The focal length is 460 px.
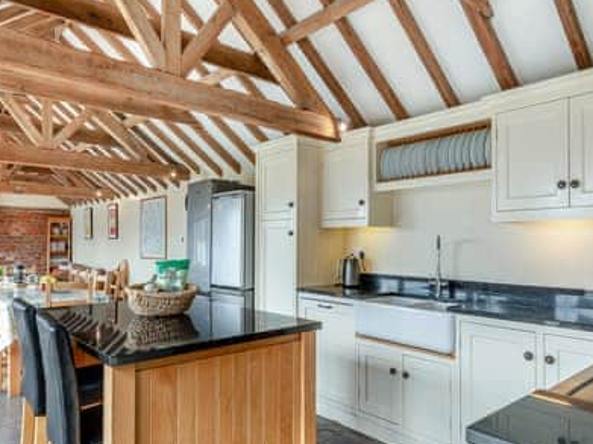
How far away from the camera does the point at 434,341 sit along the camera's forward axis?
282 centimetres

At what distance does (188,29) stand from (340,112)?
67.1 inches

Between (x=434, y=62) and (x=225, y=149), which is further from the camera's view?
(x=225, y=149)

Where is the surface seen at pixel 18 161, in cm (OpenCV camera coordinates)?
(-360, -78, 611)

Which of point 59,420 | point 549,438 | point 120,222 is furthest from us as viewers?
point 120,222

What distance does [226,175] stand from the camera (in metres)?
6.26

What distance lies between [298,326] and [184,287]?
2.09ft

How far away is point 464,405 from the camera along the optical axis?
2651 millimetres

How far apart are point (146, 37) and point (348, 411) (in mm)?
2976

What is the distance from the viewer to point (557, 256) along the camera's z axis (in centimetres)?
291

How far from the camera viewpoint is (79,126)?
22.0 feet

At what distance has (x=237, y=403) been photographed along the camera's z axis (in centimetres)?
192

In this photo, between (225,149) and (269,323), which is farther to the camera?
(225,149)

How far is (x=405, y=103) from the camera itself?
12.1ft

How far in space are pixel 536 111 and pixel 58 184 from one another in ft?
32.6

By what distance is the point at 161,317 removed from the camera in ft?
7.37

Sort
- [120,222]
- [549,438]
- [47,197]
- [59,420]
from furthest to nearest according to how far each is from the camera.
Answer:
[47,197] > [120,222] > [59,420] > [549,438]

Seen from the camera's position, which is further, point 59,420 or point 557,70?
point 557,70

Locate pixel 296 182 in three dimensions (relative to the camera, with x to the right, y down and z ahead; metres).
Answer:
(0.00, -0.32, 3.89)

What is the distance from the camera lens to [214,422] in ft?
6.06

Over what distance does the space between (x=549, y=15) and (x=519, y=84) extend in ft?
1.51

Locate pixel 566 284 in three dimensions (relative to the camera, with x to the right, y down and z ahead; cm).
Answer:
(170, 39, 286)

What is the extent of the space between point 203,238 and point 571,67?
3.55 metres
